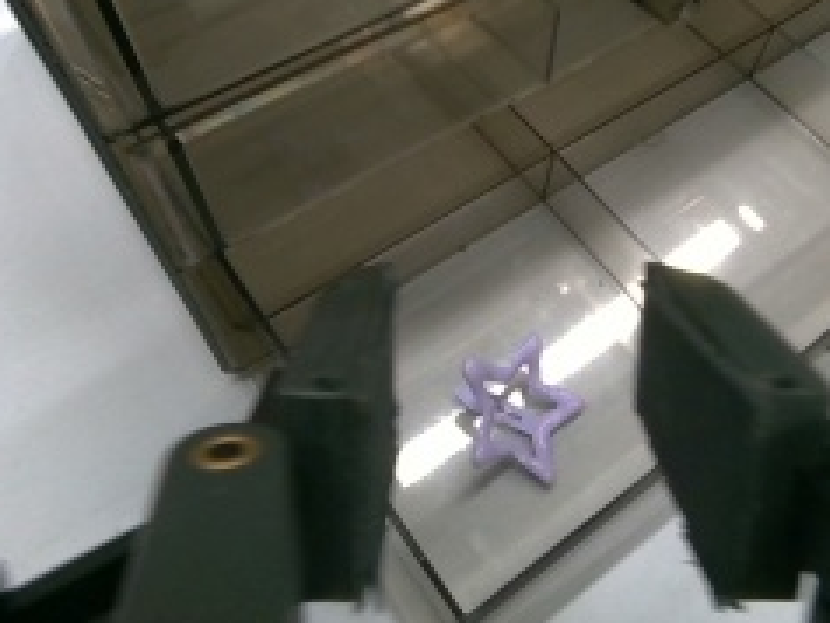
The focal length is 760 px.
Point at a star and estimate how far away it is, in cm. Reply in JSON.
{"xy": [520, 414], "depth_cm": 15.9}
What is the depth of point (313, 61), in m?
0.113
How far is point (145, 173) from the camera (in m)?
0.108
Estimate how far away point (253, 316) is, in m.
0.148
